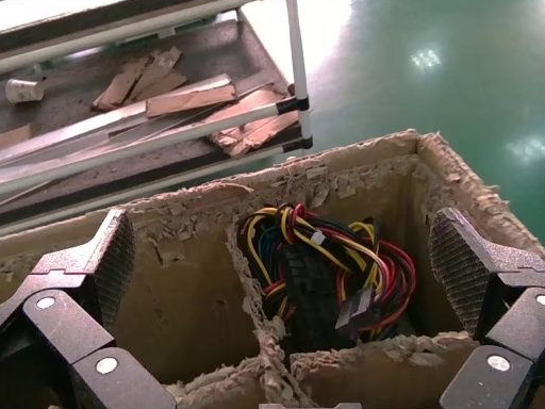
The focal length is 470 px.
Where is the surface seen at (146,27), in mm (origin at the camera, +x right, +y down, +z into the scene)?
(-241, -338, 867)

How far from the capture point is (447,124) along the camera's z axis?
1.72 metres

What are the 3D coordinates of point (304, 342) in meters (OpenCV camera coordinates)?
(0.014, 0.060, 0.205)

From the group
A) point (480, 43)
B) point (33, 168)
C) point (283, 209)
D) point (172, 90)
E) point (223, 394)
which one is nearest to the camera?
point (223, 394)

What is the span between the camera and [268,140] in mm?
1122

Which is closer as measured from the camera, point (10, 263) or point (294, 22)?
point (10, 263)

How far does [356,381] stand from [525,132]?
5.613 feet

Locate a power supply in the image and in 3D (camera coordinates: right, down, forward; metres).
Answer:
(328, 277), at (0.025, 0.034, 0.216)

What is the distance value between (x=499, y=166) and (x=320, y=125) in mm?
638

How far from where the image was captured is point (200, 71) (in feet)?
4.56

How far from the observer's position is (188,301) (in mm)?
272

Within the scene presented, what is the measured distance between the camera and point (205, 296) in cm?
27.1

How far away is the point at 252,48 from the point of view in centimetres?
143.7

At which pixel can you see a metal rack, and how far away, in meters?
[61, 96], 1.412 meters

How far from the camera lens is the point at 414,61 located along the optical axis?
2.03 metres

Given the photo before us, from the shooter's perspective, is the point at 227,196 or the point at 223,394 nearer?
the point at 223,394

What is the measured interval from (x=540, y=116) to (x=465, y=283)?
1.84m

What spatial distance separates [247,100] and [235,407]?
3.614 ft

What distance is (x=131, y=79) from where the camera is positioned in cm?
141.0
